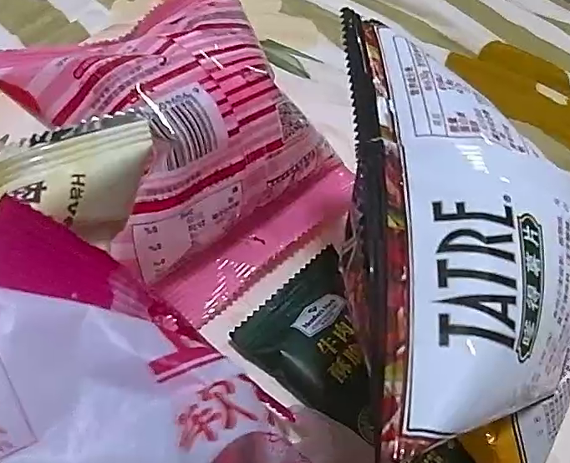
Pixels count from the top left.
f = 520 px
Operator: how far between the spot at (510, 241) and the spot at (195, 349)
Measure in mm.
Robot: 68 millimetres
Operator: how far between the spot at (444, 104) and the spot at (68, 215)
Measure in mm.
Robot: 91 millimetres
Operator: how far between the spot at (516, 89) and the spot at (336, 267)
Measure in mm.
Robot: 547 millimetres
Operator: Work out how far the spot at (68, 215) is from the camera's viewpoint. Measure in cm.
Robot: 10 centimetres
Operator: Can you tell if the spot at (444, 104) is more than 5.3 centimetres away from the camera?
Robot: yes
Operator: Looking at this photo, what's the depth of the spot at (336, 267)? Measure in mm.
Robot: 185 millimetres
